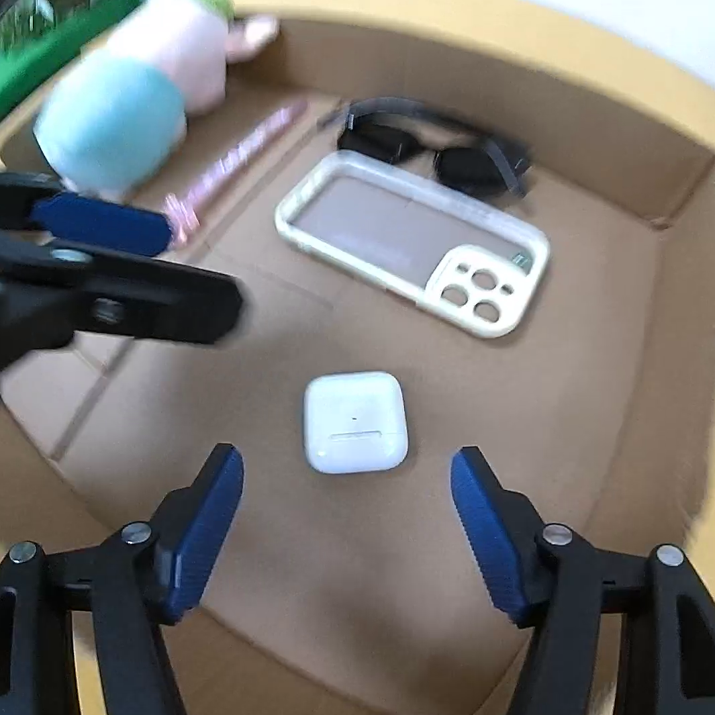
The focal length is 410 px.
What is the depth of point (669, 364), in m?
0.142
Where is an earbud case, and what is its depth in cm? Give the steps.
Location: (354, 421)
Opposite edges: (303, 427), (406, 419)
Apparent size = √((406 − 303)² + (427 − 419)²) = 103 px
Actual size ≈ 4.5 cm
Depth = focal length × actual size ÷ apparent size = 410 × 4.5 ÷ 103 = 17.9 cm
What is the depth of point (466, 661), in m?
0.141
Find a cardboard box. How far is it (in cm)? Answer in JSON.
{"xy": [679, 225], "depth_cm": 19.0}
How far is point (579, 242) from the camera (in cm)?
22.7
